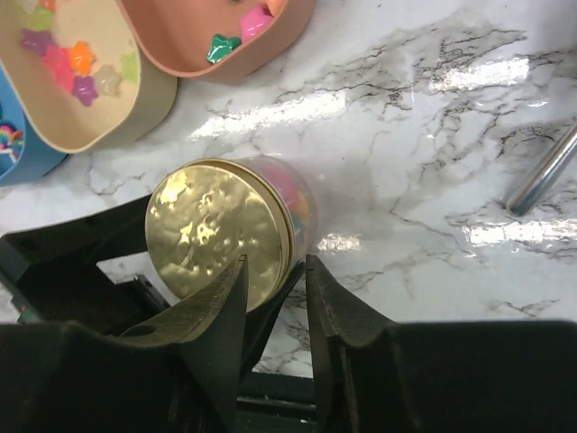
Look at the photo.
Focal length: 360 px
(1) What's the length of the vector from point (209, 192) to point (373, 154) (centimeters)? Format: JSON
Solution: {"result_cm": 9.9}
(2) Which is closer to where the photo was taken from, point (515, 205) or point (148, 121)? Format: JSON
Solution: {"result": "point (515, 205)"}
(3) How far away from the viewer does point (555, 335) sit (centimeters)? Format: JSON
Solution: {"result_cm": 3.4}
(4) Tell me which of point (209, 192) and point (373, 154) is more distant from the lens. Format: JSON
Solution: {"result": "point (373, 154)"}
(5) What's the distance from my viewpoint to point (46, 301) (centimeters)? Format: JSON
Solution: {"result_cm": 15.9}
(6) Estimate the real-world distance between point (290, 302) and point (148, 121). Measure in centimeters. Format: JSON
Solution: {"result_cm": 15.6}
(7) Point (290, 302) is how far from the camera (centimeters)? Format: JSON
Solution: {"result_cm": 25.0}
